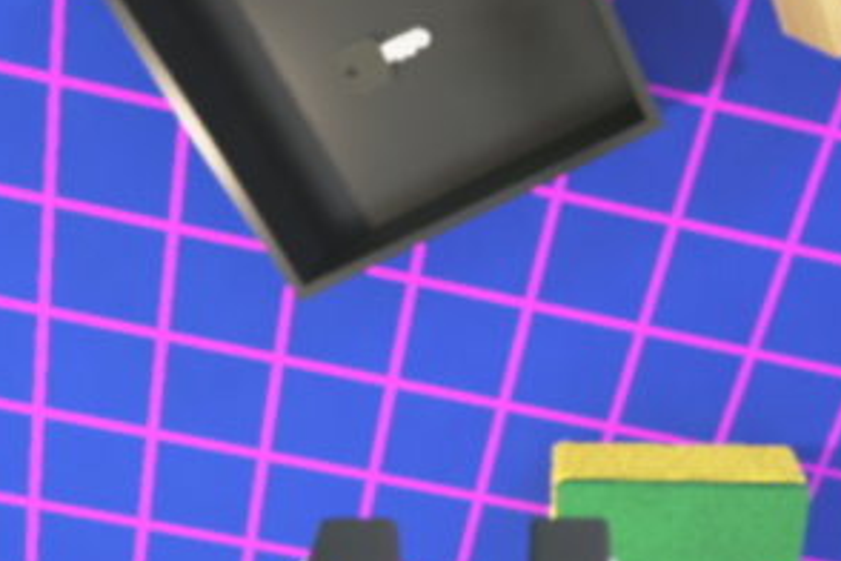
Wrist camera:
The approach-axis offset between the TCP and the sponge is 24.6 cm.
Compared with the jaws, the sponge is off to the right.
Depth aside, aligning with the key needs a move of 5.7 cm to the left and 0.7 cm up.
